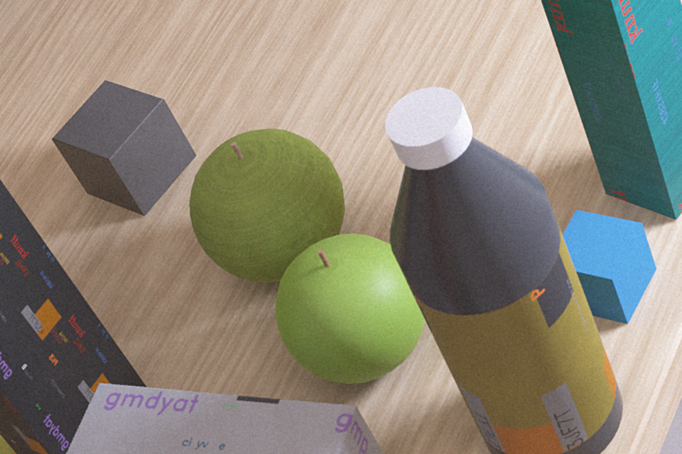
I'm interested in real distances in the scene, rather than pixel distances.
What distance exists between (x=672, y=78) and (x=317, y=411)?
8.85 inches

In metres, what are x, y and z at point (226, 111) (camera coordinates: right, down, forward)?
(-0.066, -0.066, 0.992)

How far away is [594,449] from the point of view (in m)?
0.75

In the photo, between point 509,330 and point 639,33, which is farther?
point 639,33

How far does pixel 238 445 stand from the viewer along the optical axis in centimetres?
72.4

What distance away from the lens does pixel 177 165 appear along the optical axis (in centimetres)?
96.6

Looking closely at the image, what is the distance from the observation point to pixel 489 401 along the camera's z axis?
2.378ft

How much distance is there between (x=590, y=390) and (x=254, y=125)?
1.035 feet

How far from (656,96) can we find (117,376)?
29.3 centimetres

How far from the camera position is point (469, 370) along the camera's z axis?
0.71m

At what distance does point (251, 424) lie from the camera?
729mm

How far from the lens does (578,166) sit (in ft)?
2.87

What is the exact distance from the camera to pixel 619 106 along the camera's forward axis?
0.79 meters

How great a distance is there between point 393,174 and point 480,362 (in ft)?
0.75

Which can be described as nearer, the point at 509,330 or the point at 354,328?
the point at 509,330

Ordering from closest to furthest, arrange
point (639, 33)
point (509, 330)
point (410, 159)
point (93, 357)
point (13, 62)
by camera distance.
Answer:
point (410, 159)
point (509, 330)
point (639, 33)
point (93, 357)
point (13, 62)

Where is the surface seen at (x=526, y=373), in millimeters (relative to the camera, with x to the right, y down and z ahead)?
(75, 60, 705)
